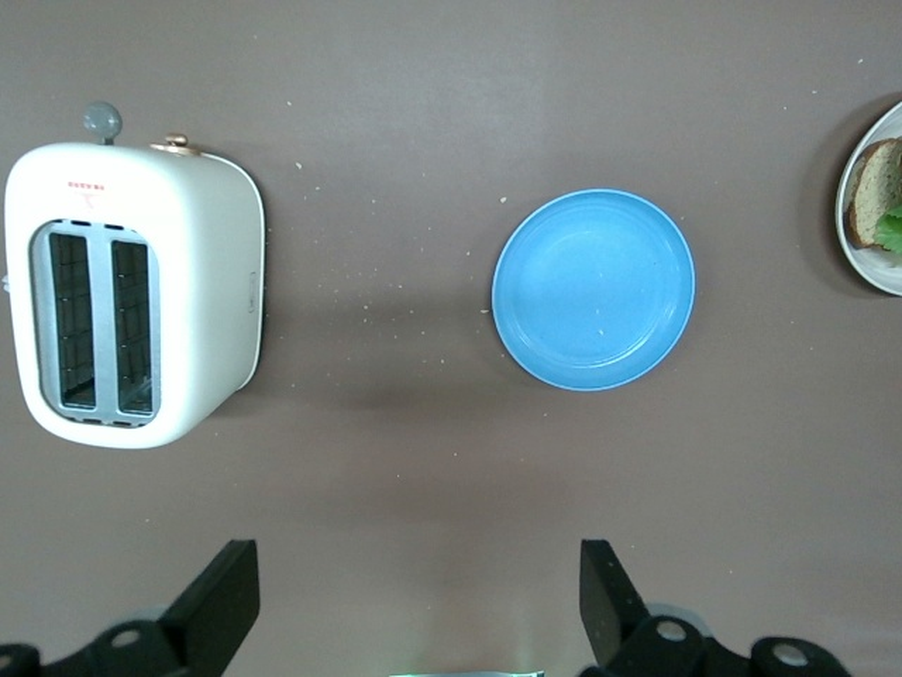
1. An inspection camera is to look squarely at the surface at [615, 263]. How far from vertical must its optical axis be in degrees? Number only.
3
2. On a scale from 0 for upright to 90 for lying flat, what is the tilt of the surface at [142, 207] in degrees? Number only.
87
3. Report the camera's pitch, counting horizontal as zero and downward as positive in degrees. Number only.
75
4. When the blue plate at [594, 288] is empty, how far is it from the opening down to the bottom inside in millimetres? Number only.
16
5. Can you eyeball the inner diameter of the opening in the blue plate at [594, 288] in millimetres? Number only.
186
